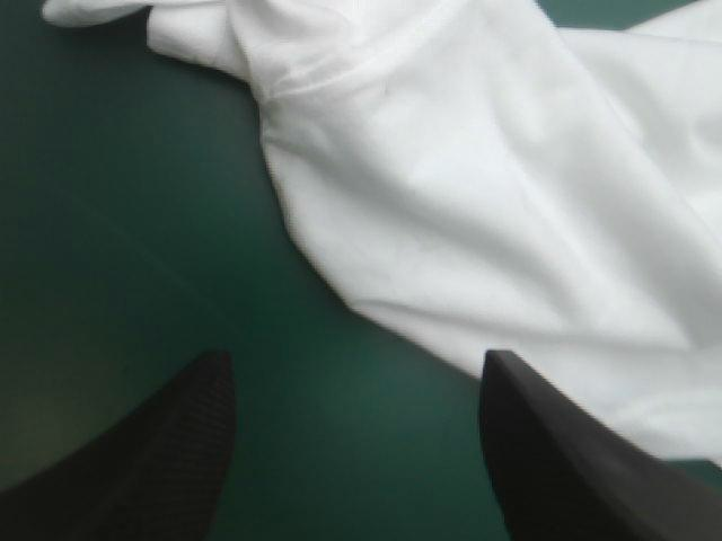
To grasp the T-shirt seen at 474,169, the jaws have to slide right.
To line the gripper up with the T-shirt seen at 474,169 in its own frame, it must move 0.02m up.
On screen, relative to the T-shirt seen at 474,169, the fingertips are lower.
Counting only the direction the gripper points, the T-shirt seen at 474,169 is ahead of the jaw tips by 0.10m.
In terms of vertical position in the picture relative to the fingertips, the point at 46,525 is further down.
